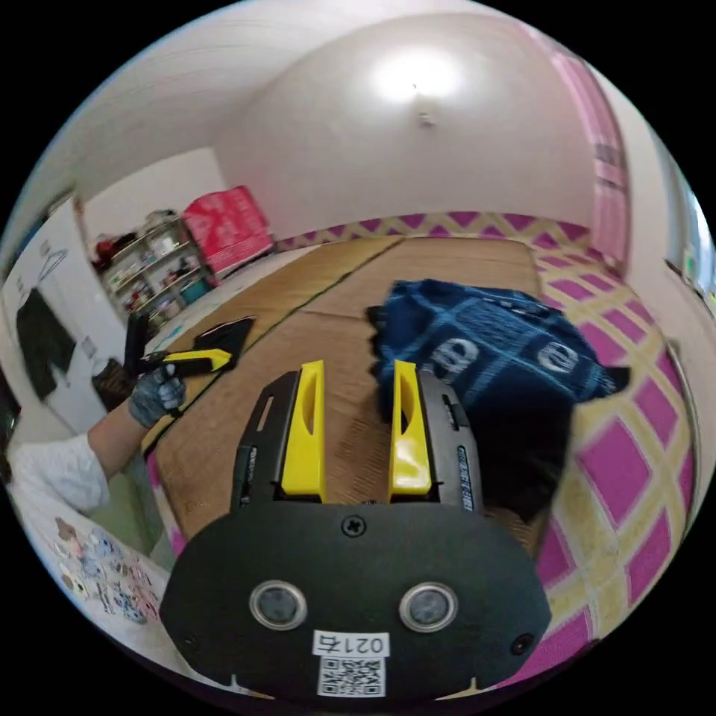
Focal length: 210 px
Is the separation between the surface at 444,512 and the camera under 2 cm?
No.

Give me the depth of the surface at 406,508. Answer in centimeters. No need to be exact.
It's about 5 cm away.

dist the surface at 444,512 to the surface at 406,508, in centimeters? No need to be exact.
Estimated: 1 cm.

